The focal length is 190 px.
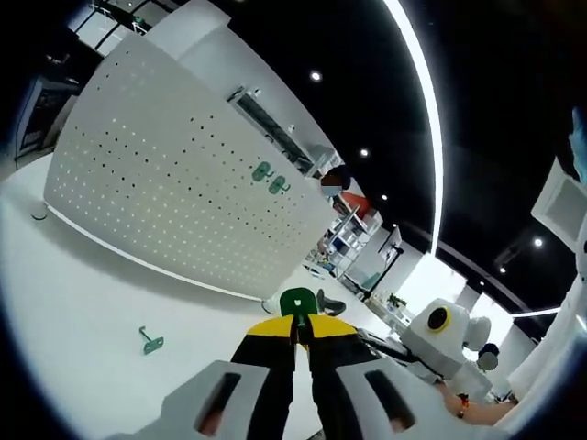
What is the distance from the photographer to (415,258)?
496.3 centimetres

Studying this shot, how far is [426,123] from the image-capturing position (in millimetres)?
1904

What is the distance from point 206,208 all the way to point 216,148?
0.121 metres

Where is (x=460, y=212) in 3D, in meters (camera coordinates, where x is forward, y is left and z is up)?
(2.707, -3.087, 0.234)

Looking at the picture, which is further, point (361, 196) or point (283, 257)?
point (361, 196)

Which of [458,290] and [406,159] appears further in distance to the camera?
[458,290]

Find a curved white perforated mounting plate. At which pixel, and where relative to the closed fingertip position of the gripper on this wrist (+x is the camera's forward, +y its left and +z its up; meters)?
(174,197), offset (0.185, 0.229, 0.101)

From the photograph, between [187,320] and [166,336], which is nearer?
[166,336]

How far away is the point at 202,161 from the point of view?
31.0 centimetres

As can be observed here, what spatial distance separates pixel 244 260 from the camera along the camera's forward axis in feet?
1.551

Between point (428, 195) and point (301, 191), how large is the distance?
3.811 metres

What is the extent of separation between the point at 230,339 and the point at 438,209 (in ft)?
11.003

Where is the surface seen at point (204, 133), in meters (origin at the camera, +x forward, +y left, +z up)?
(0.287, 0.166, 0.161)

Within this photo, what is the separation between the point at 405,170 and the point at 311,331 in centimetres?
382.3

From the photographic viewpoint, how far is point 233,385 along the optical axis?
0.046 metres

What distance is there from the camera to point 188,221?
345mm

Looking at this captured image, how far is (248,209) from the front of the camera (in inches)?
16.26

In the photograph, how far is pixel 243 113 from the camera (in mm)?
2333
